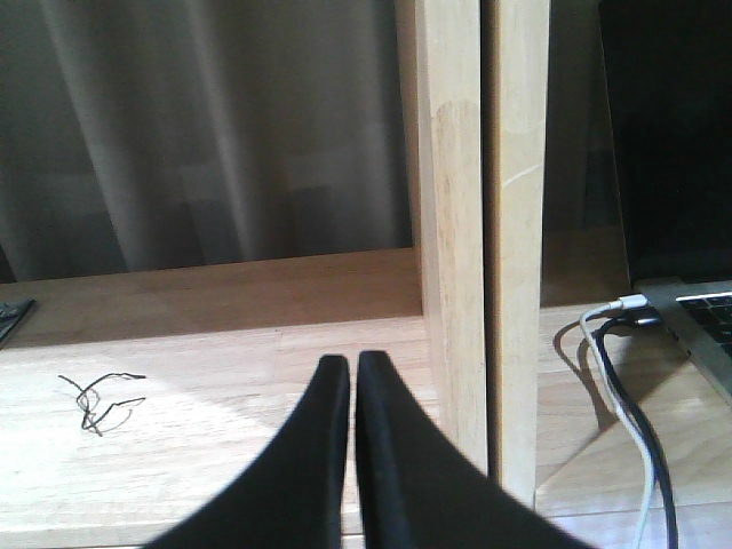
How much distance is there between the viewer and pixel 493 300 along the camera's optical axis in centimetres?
24.4

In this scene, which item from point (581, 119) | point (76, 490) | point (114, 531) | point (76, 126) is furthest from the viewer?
point (76, 126)

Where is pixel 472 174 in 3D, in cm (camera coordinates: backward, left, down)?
(-21.0, -4.4, -2.9)

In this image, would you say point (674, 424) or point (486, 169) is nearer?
point (486, 169)

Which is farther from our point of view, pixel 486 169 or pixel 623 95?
pixel 623 95

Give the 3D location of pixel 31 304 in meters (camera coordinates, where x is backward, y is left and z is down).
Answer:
(-0.542, 0.305, 0.050)

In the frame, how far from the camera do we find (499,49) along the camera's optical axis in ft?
0.653

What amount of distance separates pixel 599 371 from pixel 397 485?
0.317 m

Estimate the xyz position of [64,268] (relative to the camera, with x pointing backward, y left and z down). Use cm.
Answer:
(-66.6, 33.6, 1.9)

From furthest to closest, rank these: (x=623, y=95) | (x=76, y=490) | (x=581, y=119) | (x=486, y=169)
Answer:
(x=581, y=119) > (x=623, y=95) > (x=76, y=490) > (x=486, y=169)

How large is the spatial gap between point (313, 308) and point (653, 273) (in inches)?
10.42

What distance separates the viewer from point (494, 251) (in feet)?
0.763

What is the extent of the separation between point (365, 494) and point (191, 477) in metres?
0.271

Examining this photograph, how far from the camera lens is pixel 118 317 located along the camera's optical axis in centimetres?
50.2

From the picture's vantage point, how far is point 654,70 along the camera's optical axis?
42.2 centimetres

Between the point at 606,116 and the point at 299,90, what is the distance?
0.290 metres

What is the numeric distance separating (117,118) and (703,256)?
1.776 feet

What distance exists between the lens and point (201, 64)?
55.7 cm

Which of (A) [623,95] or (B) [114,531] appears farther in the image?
(A) [623,95]

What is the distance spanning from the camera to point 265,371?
0.404 m

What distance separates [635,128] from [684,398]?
7.93 inches

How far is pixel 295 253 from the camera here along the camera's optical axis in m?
0.643

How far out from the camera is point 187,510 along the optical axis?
30.5 centimetres
